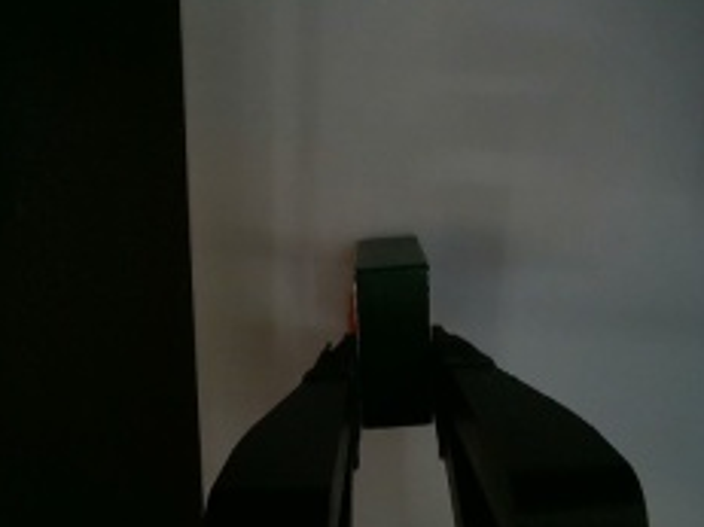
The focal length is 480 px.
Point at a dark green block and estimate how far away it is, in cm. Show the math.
Pixel: (391, 278)
Edges: (358, 332), (428, 331)
Size in the image = sqrt((428 - 358)**2 + (332 - 331)**2) = 70 px
Actual size ~ 1.8 cm
Depth = focal length * actual size / size in the image = 480 * 1.8 / 70 = 12.3 cm
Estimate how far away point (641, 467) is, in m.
0.179
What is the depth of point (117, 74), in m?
0.161
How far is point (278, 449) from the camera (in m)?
0.084
